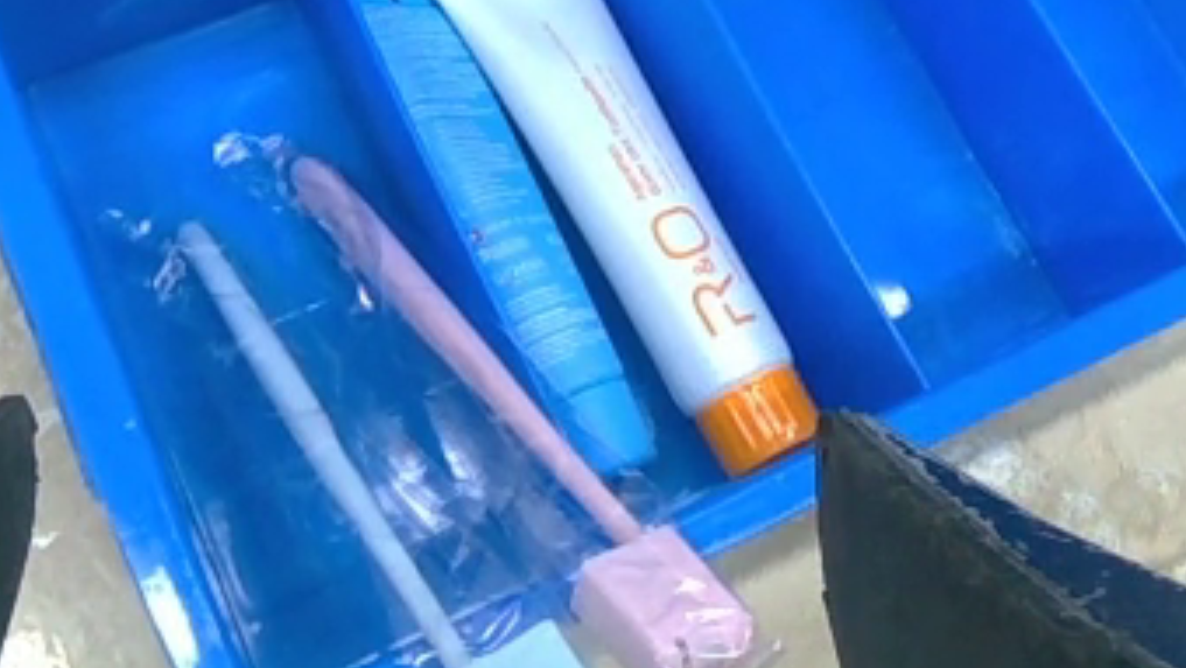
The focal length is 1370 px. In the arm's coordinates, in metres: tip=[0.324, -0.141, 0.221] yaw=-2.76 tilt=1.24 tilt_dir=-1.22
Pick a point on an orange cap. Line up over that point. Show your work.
Orange cap: pixel (764, 414)
Spot straight below the gripper: (374, 628)
Offset right in the image ≈ 0.093 m
Offset up in the image ≈ 0.048 m
Image right, in the arm's axes = (cos(yaw), sin(yaw)) = (cos(-2.76), sin(-2.76)) = (-0.928, -0.372)
Image up, in the arm's axes = (-sin(yaw), cos(yaw)) = (0.372, -0.928)
Move = offset right * image right + offset up * image up = 0.093 * (-0.928, -0.372) + 0.048 * (0.372, -0.928) = (-0.068, -0.079) m
Goal = tip + move = (0.324, -0.141) + (-0.068, -0.079) = (0.256, -0.220) m
Length of the move = sqrt((-0.068)^2 + (-0.079)^2) = 0.104 m
Lined up before moving (within 0.02 m)? 0.104 >= 0.02, so no
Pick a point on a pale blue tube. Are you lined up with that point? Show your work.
Pale blue tube: pixel (467, 141)
Spot straight below the gripper: (374, 628)
Offset right in the image ≈ 0.019 m
Offset up in the image ≈ 0.120 m
Image right, in the arm's axes = (cos(yaw), sin(yaw)) = (cos(-2.76), sin(-2.76)) = (-0.928, -0.372)
Image up, in the arm's axes = (-sin(yaw), cos(yaw)) = (0.372, -0.928)
Move = offset right * image right + offset up * image up = 0.019 * (-0.928, -0.372) + 0.120 * (0.372, -0.928) = (0.027, -0.118) m
Goal = tip + move = (0.324, -0.141) + (0.027, -0.118) = (0.351, -0.259) m
Length of the move = sqrt(0.027^2 + (-0.118)^2) = 0.121 m
Lined up (within 0.02 m)? 0.121 >= 0.02, so no
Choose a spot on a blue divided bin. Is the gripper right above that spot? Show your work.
Blue divided bin: pixel (1037, 29)
Spot straight below the gripper: (374, 628)
Offset right in the image ≈ 0.166 m
Offset up in the image ≈ 0.145 m
Image right, in the arm's axes = (cos(yaw), sin(yaw)) = (cos(-2.76), sin(-2.76)) = (-0.928, -0.372)
Image up, in the arm's axes = (-sin(yaw), cos(yaw)) = (0.372, -0.928)
Move = offset right * image right + offset up * image up = 0.166 * (-0.928, -0.372) + 0.145 * (0.372, -0.928) = (-0.100, -0.196) m
Goal = tip + move = (0.324, -0.141) + (-0.100, -0.196) = (0.224, -0.337) m
Length of the move = sqrt((-0.100)^2 + (-0.196)^2) = 0.220 m
Lined up (within 0.02 m)? 0.220 >= 0.02, so no
